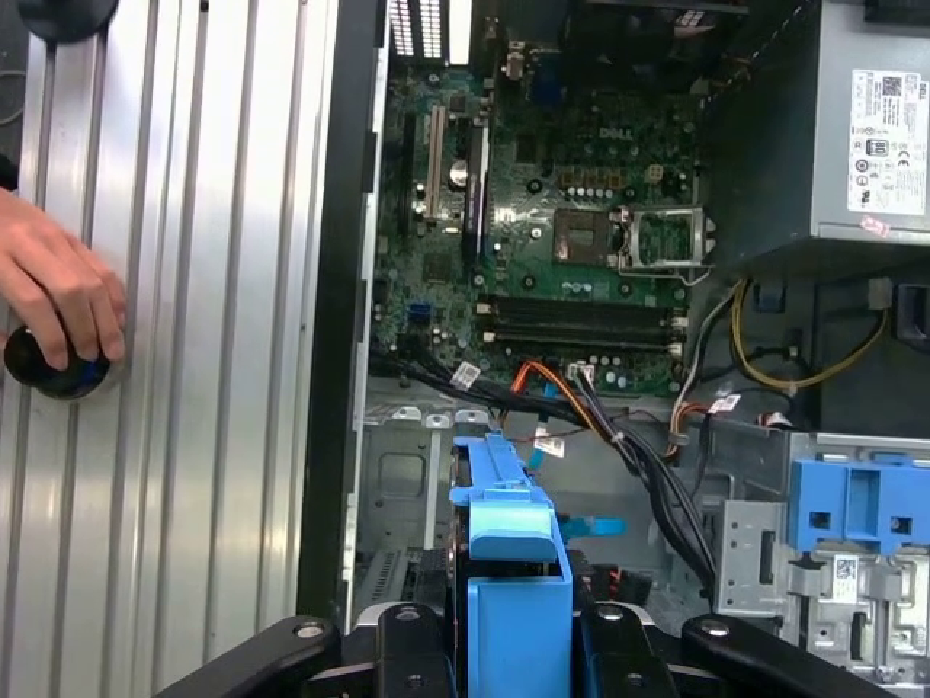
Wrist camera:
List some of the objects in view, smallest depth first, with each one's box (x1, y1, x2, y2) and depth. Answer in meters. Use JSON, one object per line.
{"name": "gray power supply", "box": [706, 0, 930, 278], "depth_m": 0.308}
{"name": "green motherboard", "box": [372, 67, 699, 396], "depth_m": 0.446}

